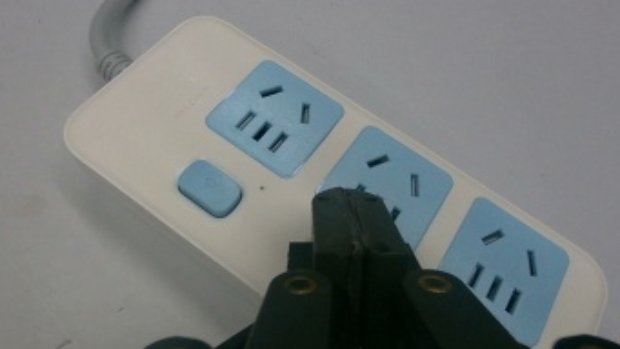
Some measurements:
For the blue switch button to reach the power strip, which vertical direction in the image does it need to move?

up

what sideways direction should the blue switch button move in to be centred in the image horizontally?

right

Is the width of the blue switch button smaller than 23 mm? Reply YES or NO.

YES

